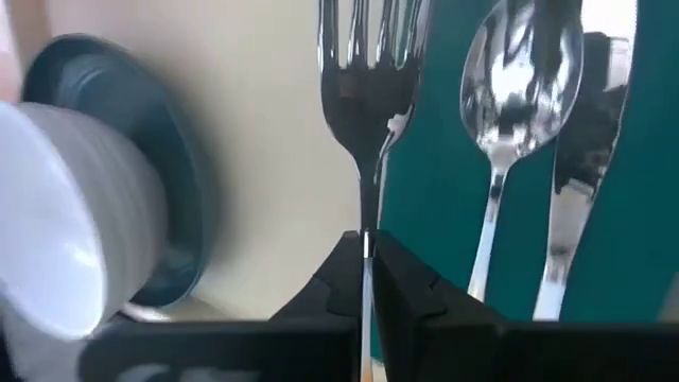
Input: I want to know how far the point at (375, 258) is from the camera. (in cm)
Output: 9.3 cm.
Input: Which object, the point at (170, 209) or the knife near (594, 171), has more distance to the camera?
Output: The point at (170, 209).
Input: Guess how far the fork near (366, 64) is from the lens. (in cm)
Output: 9.1 cm.
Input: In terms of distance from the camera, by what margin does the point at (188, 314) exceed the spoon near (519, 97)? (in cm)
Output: 14.1 cm.
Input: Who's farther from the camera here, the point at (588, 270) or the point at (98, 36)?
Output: The point at (98, 36).
